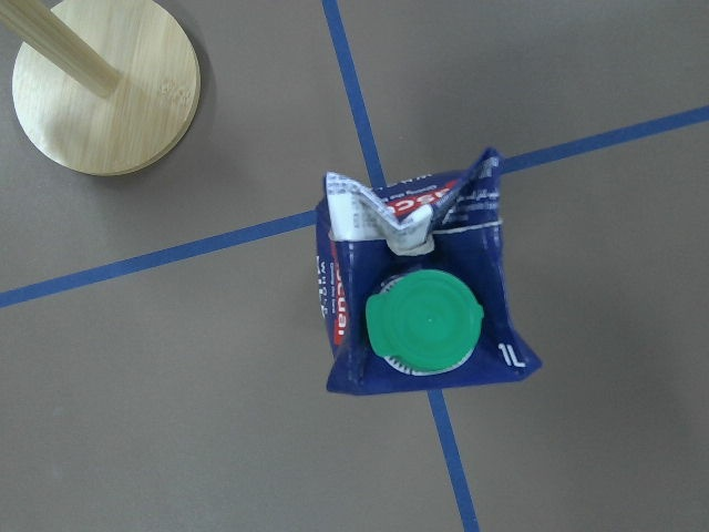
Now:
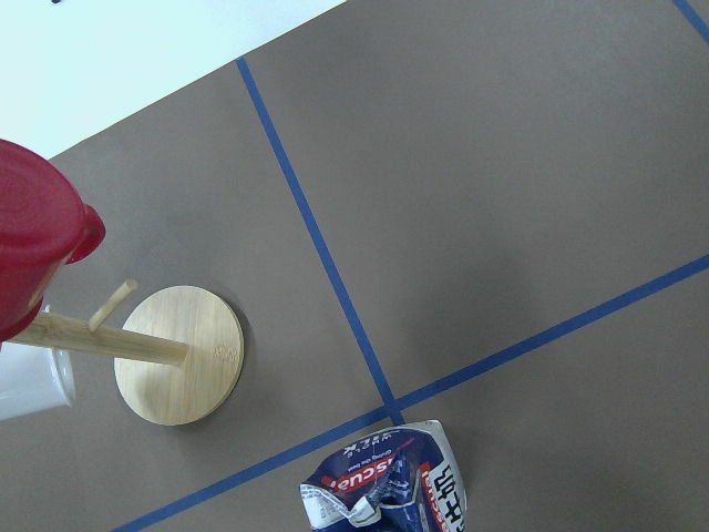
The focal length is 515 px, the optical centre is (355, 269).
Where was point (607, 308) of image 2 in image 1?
[657, 124]
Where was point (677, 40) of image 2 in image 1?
out of view
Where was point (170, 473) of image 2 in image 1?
[80, 235]
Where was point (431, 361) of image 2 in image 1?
[439, 151]
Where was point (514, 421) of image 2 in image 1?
[523, 234]
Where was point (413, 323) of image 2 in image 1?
[426, 100]
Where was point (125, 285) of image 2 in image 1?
out of view
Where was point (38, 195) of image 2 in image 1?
out of view
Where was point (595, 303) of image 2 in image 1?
[646, 115]
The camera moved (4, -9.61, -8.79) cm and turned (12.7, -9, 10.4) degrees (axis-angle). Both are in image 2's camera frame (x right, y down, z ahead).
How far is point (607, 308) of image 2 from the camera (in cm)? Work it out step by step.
Match in image 1: (657, 124)
Lens distortion: small
Without the rotation = (657, 124) rotated by (-12.7, 9, -10.4) degrees = (734, 171)
Shift in y = 171 - 308 = -137 px
Pixels from centre = 171 - 269 = -98 px
Depth = (focal length * move down - pixels from centre * move ahead) / shift = (515 * (-9.61) - (-98) * (-8.79)) / (-137) = (-4949.15 - 861.42) / (-137) = -5810.57 / (-137) = 42.4 cm
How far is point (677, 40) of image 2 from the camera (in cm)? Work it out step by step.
Match in image 1: out of view, so can't triangulate
Depth by eye ~ 46.6 cm
